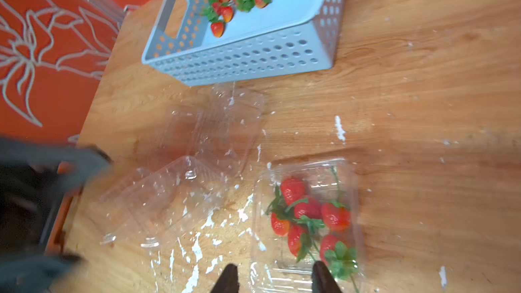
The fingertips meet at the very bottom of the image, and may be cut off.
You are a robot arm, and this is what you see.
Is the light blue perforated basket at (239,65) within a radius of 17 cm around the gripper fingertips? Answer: No.
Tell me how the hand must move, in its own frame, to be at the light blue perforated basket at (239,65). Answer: 5.0 cm to the left; 4.6 cm up; 24.0 cm forward.
